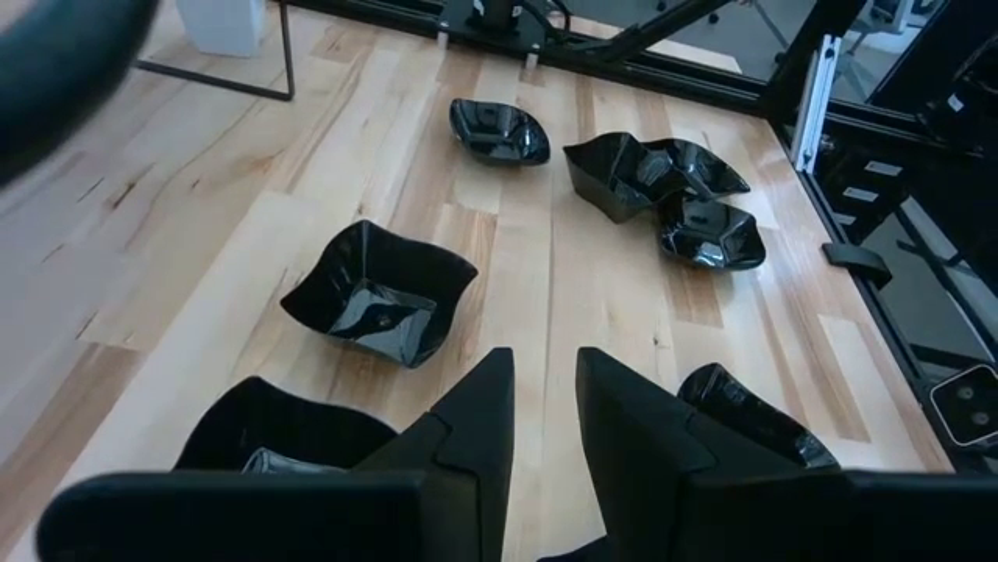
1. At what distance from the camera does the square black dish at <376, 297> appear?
Approx. 32.6 centimeters.
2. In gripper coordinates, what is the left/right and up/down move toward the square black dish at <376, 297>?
Left by 9.2 centimeters, then down by 6.3 centimeters.
